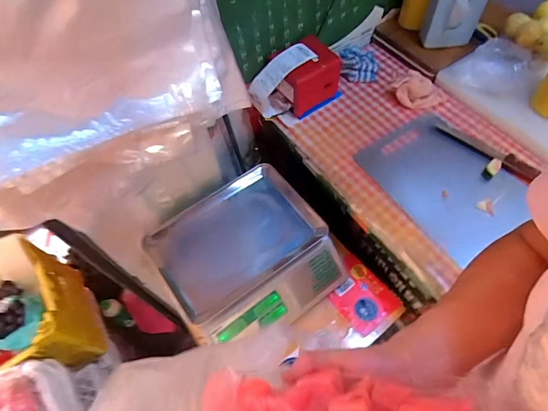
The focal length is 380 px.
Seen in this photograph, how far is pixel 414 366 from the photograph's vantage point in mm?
354

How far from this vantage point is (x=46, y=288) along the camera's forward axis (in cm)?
95.6

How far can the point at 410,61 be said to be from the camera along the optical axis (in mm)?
940

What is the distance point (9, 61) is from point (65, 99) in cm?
5.8

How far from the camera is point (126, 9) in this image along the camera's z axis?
36.6 cm

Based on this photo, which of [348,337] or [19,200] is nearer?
[19,200]

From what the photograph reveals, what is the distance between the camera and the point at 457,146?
832 mm

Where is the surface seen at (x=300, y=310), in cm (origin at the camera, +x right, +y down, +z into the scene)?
(5.6, 22.1, 79.5)

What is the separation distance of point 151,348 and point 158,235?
31.66 inches

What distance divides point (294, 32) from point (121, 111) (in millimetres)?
569

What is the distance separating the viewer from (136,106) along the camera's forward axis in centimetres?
42.5

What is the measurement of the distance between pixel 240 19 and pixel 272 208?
1.315 ft

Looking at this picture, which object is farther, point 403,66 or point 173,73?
point 403,66

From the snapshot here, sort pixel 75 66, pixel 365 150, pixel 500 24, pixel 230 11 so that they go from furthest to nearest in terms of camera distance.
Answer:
1. pixel 500 24
2. pixel 365 150
3. pixel 230 11
4. pixel 75 66

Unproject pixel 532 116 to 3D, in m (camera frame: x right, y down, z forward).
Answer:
(0.582, -0.200, 0.851)

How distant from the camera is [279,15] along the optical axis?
2.628ft

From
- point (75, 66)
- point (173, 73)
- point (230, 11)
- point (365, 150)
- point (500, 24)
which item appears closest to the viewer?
point (75, 66)

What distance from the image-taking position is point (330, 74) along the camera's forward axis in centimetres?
82.9

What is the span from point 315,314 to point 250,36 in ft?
1.99

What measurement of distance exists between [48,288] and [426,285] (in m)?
0.89

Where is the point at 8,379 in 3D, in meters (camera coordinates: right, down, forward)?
(-0.552, 0.362, 0.786)

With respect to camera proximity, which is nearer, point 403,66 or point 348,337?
point 348,337

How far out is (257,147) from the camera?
1.02m
